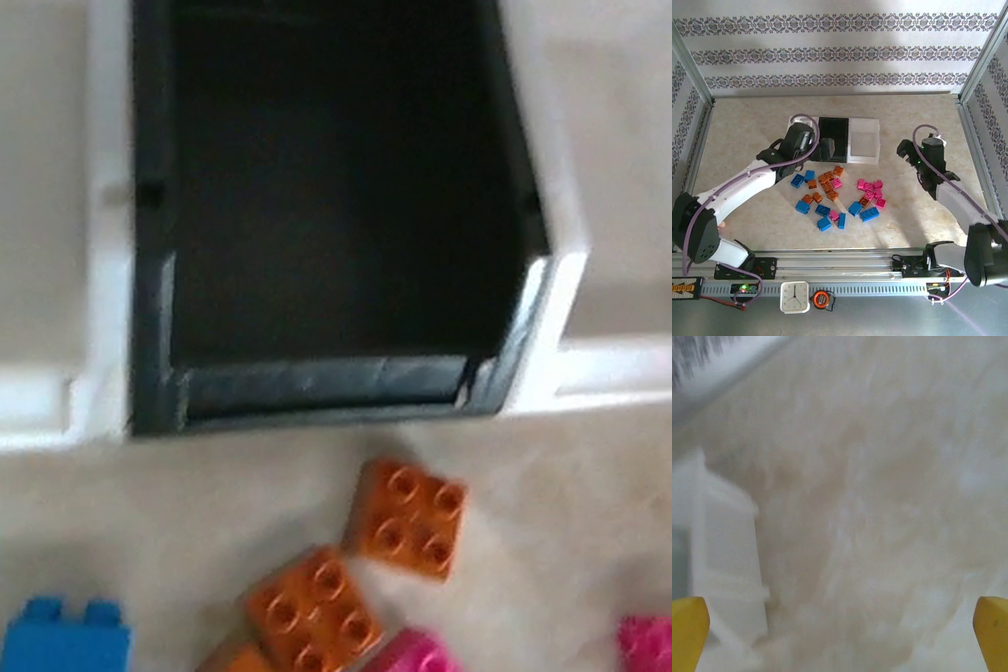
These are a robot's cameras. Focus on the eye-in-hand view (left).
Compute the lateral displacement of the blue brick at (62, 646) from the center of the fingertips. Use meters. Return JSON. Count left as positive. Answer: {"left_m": 0.072}
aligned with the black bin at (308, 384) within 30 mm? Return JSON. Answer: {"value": false}
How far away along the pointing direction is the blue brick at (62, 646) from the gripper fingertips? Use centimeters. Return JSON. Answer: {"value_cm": 6.8}
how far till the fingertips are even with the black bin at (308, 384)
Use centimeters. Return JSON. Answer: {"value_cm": 12.8}
